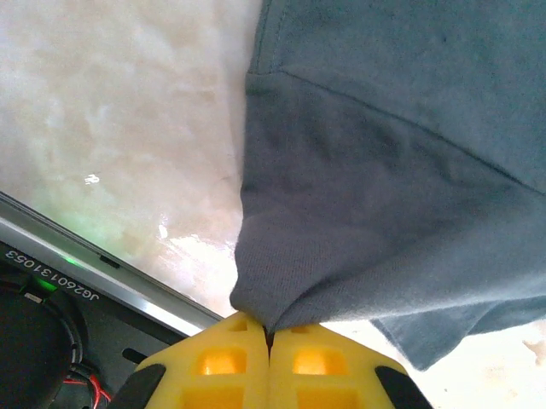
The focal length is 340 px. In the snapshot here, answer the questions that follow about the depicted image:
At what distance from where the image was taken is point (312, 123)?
154 millimetres

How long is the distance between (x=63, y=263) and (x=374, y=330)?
0.17m

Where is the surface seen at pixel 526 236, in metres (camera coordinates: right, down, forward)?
(0.131, 0.015, 0.168)

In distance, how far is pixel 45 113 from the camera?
0.464 ft

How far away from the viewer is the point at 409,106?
0.16 m

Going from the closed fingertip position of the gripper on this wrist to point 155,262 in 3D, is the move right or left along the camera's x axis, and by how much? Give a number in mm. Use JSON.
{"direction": "left", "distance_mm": 56}

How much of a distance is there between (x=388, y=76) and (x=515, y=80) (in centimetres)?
6.6

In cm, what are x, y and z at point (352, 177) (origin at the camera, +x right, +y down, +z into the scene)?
(4.1, -1.4, 16.1)

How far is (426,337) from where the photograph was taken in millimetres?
191

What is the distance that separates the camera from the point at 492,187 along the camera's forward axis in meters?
0.17

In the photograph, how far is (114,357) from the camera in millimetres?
169

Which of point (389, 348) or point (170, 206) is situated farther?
point (389, 348)

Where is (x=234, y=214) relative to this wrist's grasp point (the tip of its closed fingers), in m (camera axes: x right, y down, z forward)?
(-0.017, -0.031, 0.070)

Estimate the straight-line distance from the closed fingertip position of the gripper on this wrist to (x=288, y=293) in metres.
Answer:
0.01

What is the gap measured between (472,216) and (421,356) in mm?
89

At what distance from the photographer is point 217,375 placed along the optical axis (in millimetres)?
61

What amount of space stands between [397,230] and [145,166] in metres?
0.12

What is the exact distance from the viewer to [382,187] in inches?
6.41

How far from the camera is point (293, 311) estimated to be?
0.09 meters

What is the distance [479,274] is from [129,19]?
194mm

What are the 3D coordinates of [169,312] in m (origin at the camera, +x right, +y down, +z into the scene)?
(-0.051, 0.054, 0.173)

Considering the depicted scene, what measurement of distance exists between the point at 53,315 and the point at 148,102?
0.331ft

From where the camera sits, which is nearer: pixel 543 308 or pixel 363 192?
pixel 363 192

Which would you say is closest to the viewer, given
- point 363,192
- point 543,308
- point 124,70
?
point 124,70

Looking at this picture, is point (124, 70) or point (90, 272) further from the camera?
point (90, 272)

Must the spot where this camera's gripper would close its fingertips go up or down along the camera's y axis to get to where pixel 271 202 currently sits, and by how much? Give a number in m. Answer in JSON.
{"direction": "up", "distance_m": 0.037}

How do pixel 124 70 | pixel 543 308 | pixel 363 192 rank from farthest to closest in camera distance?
pixel 543 308
pixel 363 192
pixel 124 70
